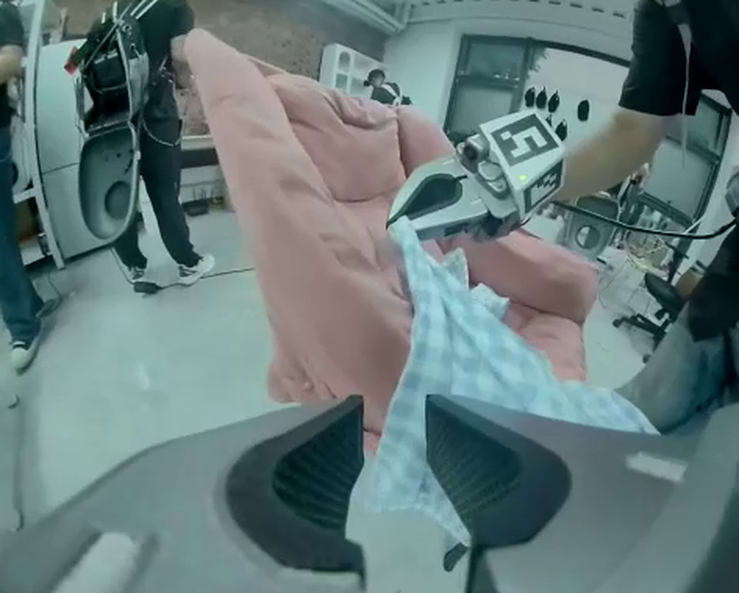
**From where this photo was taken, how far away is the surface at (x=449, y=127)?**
284.6 centimeters

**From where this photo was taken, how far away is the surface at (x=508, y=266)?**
54.0 centimeters

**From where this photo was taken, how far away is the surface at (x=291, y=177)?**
19.6 centimeters

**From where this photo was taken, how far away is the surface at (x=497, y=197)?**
19.7 centimeters

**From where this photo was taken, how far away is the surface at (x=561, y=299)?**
49.3 centimeters

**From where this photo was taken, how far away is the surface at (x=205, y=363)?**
80.9 centimeters

